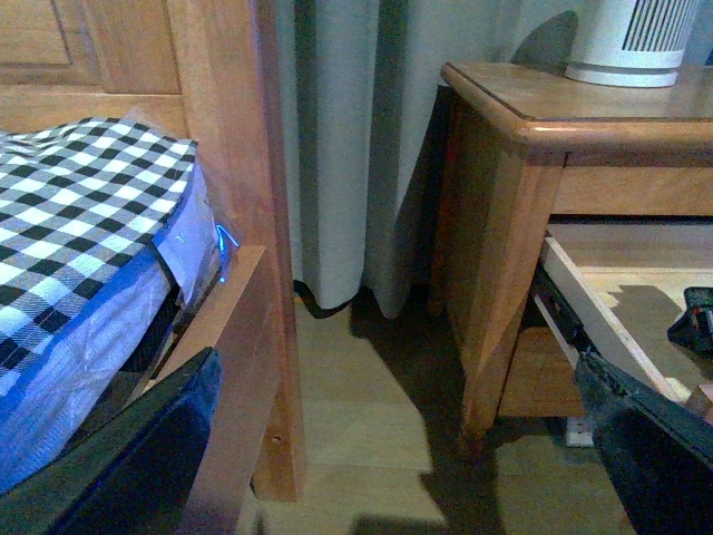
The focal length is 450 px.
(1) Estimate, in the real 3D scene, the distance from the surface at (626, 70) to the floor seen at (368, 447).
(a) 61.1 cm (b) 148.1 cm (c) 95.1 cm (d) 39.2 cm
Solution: a
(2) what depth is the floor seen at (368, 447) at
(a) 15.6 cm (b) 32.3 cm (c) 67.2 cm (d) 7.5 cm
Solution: c
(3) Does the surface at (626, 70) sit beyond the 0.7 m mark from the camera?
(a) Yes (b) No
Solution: b
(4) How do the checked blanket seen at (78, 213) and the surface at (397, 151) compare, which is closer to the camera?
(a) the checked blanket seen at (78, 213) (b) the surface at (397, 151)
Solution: a
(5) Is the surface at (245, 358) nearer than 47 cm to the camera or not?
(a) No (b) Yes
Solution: b
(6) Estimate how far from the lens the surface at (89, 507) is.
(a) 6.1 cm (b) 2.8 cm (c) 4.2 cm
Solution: a
